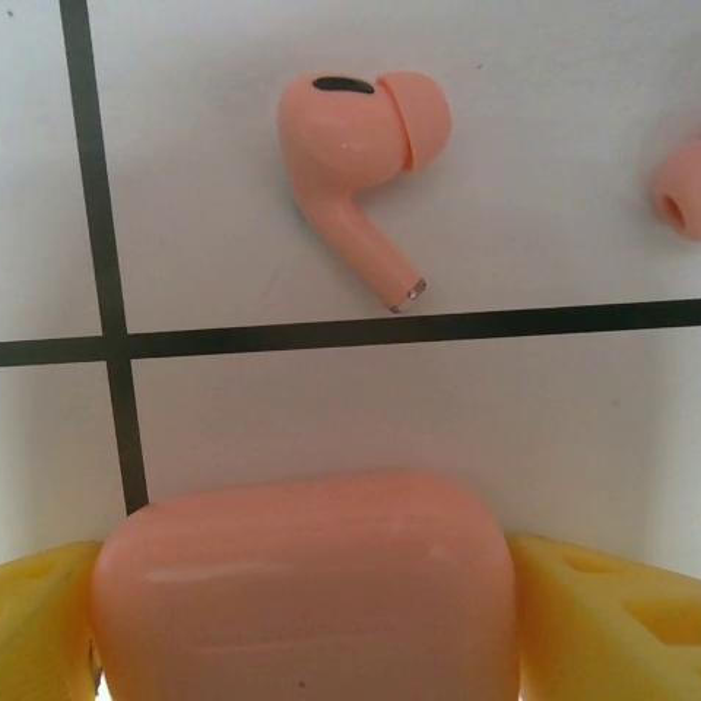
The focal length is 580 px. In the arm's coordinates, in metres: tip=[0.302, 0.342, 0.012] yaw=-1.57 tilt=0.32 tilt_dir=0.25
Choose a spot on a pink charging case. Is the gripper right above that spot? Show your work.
Pink charging case: pixel (301, 561)
Where the gripper would land: (305, 569)
Gap right in the picture ≈ 0.001 m
Gap up in the picture ≈ 0.012 m
Picture right, in the arm's axes = (cos(yaw), sin(yaw)) = (cos(-1.57), sin(-1.57)) = (0.001, -1.000)
Picture up, in the arm's axes = (-sin(yaw), cos(yaw)) = (1.000, 0.001)
Move = gap right × picture right + gap up × picture up = 0.001 × (0.001, -1.000) + 0.012 × (1.000, 0.001) = (0.012, -0.001) m
Goal = tip + move = (0.302, 0.342) + (0.012, -0.001) = (0.314, 0.341) m
Distance to move = √(0.012² + (-0.001)²) = 0.012 m
Lined up (within 0.02 m)? 0.012 < 0.02, so yes
